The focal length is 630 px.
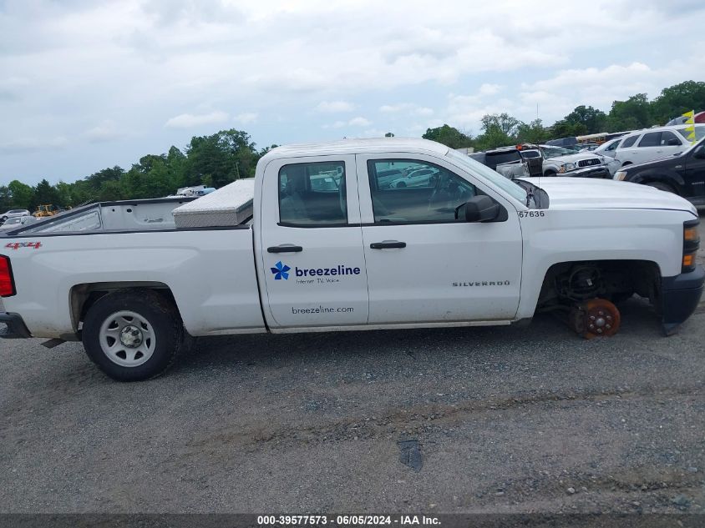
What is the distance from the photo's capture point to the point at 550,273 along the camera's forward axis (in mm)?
5339

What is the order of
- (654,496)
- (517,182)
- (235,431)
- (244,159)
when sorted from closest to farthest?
1. (654,496)
2. (235,431)
3. (517,182)
4. (244,159)

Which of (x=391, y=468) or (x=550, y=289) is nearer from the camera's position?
(x=391, y=468)

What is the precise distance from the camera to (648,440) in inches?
150

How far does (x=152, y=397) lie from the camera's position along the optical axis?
5220 mm

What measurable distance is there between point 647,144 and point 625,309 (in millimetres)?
12893

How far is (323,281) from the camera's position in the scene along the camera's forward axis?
17.0ft

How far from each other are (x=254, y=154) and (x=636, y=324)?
1435 inches

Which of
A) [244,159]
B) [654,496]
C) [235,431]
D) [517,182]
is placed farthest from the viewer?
[244,159]

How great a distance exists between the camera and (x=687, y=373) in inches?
182

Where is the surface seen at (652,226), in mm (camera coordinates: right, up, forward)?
(2404, 301, 5018)

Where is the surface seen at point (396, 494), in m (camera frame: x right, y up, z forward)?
(0.25, -1.30, 3.54)

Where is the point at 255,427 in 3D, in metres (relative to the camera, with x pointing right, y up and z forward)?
(-0.70, -1.17, 4.49)

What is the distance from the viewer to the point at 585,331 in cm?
540

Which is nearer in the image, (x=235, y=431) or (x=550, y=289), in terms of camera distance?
(x=235, y=431)

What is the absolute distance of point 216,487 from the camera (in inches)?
150

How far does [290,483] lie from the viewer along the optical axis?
12.3 ft

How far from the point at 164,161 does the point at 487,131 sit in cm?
3766

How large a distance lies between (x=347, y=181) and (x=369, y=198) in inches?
9.1

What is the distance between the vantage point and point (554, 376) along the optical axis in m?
4.79

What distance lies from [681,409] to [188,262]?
382 centimetres

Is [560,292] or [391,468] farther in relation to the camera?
[560,292]

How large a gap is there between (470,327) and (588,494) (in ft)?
8.90
